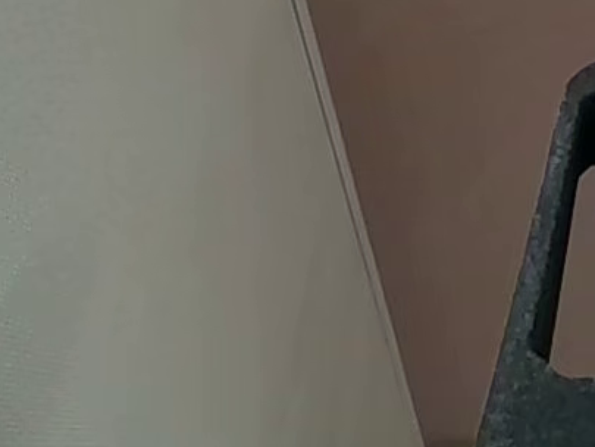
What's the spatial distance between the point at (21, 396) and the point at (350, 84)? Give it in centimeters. ~48.3 cm
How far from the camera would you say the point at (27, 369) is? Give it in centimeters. ~30.0 cm
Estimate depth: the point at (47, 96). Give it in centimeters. ~31.9 cm
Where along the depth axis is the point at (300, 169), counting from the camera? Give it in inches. ~22.3 in
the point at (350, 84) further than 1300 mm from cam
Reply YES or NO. NO
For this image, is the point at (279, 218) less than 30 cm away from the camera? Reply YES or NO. NO
